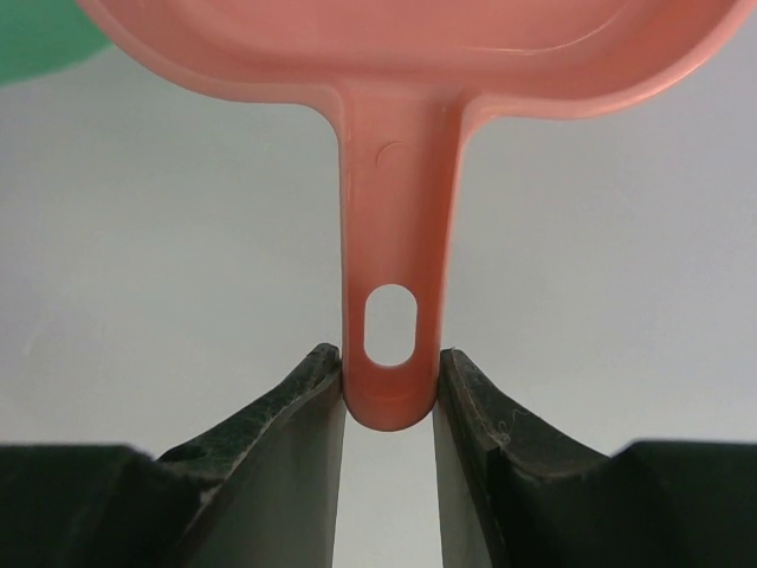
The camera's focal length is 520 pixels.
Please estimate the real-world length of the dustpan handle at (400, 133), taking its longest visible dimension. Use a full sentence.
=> The length of the dustpan handle at (400, 133) is about 3.1 in.
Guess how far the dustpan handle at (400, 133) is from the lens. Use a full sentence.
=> The camera's distance to the dustpan handle at (400, 133) comes out to 4.2 in.
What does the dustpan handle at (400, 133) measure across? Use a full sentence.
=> The real width of the dustpan handle at (400, 133) is roughly 0.9 in.
